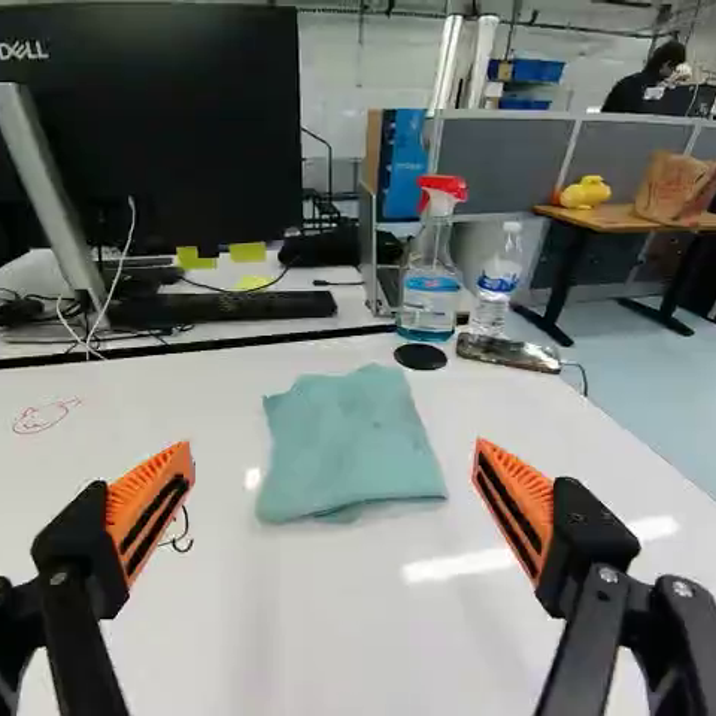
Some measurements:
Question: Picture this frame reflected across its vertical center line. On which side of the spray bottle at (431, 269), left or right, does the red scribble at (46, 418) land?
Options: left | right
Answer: right

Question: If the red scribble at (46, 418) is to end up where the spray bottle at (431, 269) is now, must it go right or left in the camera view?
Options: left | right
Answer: right

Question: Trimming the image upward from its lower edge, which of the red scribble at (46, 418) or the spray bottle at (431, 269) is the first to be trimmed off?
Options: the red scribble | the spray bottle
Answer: the red scribble

